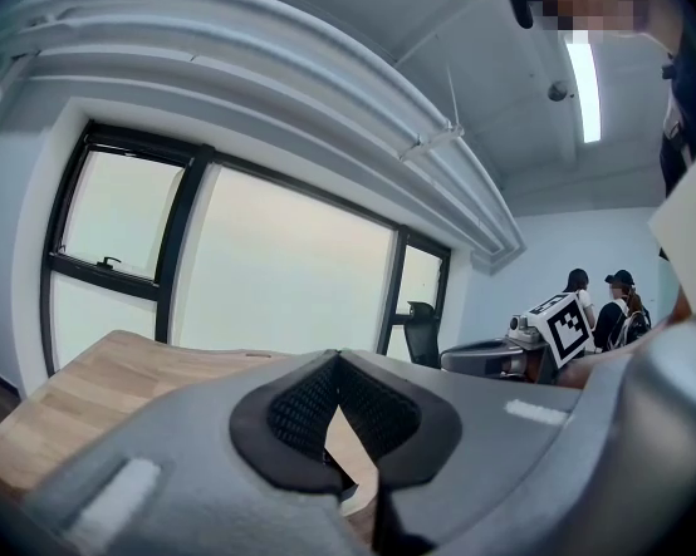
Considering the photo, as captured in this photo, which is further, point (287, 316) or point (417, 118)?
point (287, 316)

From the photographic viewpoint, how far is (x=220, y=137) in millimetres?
703

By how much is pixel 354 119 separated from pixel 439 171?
658 mm

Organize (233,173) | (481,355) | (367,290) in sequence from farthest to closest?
(367,290) > (233,173) > (481,355)

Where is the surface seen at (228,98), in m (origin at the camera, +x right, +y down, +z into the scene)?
(-0.596, -0.902, 0.600)

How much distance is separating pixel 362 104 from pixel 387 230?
1.154m

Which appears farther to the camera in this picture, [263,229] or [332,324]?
[332,324]

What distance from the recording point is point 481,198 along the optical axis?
1364 mm

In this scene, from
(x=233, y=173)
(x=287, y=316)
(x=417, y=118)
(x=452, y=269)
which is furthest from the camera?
(x=452, y=269)

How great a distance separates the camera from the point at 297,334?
1333 millimetres

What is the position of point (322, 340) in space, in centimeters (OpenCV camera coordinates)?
(-19.8, 49.8, 145.7)

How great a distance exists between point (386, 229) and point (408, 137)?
0.913 m

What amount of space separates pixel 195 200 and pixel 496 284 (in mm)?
3579

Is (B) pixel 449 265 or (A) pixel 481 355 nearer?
(A) pixel 481 355

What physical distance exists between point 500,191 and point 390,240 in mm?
2558

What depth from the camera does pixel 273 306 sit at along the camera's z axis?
1217 mm

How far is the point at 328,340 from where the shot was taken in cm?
148.8

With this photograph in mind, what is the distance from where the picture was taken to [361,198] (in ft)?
4.305

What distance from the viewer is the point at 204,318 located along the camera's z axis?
3.197 feet

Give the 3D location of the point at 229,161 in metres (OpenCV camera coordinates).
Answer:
(-0.716, -0.703, 0.893)

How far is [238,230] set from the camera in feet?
3.410

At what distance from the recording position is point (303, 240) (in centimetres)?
129.1

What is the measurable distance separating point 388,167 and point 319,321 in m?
1.249
